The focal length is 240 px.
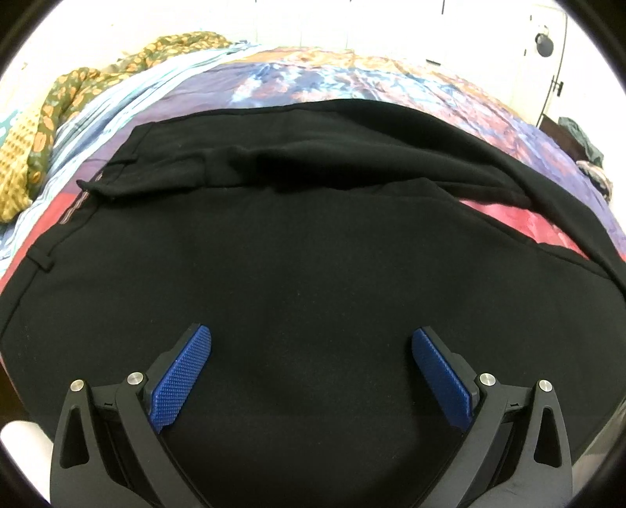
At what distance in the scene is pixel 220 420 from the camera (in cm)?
7.9

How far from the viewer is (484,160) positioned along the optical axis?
195 mm

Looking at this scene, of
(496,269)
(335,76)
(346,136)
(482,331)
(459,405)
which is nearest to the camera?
(459,405)

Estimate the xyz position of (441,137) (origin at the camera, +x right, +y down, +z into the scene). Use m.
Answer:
(0.143, -0.132, 0.210)

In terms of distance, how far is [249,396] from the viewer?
0.088 meters

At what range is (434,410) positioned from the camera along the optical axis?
8.1cm

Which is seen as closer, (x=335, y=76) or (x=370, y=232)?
(x=370, y=232)

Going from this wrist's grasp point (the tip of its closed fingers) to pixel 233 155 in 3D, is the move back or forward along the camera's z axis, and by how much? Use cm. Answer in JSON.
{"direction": "forward", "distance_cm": 3.1}

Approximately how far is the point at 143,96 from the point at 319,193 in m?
0.553

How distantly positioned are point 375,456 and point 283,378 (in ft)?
0.173

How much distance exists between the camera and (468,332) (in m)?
0.099

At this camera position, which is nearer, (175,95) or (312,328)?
(312,328)

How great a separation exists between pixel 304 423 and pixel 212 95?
47.0 centimetres

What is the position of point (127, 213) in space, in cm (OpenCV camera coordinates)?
(-14.1, -3.5, 14.6)

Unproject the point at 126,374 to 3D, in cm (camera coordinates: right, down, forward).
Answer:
(-9.1, 5.8, 8.4)

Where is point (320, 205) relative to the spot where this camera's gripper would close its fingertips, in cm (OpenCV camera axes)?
(0.7, -6.8, 1.6)

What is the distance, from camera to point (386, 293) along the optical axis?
0.116 m

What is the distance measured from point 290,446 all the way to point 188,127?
1.055ft

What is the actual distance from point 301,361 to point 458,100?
67.8 centimetres

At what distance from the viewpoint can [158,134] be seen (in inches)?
8.95

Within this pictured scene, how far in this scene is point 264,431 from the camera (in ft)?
0.257

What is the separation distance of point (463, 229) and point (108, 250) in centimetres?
24.2

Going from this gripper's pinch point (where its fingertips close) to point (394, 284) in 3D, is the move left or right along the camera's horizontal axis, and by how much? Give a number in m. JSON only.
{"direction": "right", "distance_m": 0.044}

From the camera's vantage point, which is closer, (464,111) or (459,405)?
(459,405)

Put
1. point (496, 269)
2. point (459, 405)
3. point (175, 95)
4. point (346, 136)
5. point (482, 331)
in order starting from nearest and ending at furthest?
point (459, 405) < point (482, 331) < point (496, 269) < point (346, 136) < point (175, 95)

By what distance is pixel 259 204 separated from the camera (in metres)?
0.147

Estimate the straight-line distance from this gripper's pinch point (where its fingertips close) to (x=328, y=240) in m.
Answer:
0.046
